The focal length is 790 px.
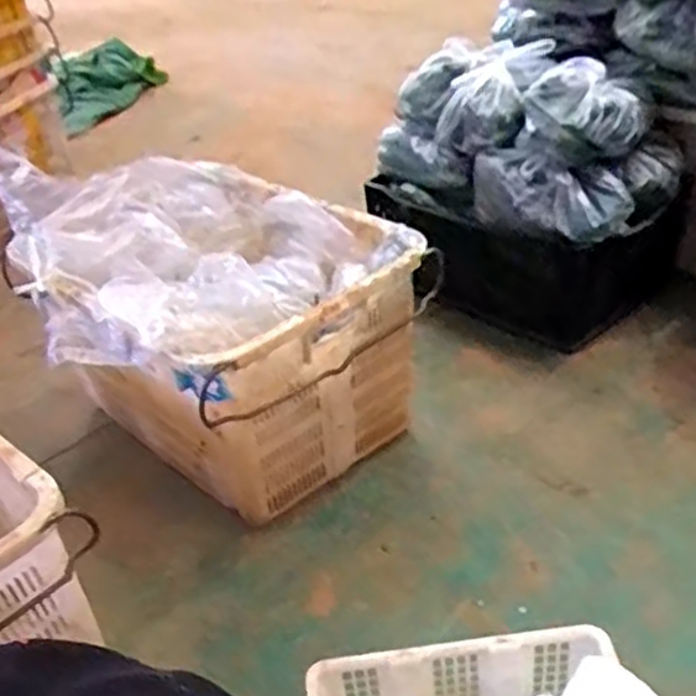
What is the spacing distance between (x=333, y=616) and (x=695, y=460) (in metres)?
0.714

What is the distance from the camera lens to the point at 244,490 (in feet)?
4.314

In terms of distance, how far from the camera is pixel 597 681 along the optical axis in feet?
2.728

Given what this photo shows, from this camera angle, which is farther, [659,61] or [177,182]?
[659,61]

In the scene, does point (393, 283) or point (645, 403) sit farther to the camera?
point (645, 403)

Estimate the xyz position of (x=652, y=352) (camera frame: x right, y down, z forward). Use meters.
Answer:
(0.632, 0.024, 1.683)

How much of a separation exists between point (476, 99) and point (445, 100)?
0.084 m

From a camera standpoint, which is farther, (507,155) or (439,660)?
(507,155)

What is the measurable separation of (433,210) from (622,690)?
3.878 feet

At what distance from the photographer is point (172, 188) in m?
1.560

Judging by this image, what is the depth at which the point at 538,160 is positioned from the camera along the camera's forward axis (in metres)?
1.578

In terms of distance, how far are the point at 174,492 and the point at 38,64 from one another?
1415 mm

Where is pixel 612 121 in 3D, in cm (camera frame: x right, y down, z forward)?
(49.1, -39.9, 159.7)

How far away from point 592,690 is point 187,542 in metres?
0.771

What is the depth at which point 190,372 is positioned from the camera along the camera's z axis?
109.0 centimetres

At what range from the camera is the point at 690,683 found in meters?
0.966

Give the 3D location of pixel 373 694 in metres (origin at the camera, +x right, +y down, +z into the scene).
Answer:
(0.032, 0.420, 0.890)

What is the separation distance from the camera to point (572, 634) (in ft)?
2.868

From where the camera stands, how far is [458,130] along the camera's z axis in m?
1.734

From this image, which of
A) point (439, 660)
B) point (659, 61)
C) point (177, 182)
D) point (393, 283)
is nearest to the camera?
point (439, 660)

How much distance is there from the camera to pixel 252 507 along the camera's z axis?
4.249 ft

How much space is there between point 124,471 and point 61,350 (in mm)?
351

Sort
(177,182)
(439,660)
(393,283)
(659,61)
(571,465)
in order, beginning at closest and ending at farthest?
(439,660) < (393,283) < (571,465) < (177,182) < (659,61)
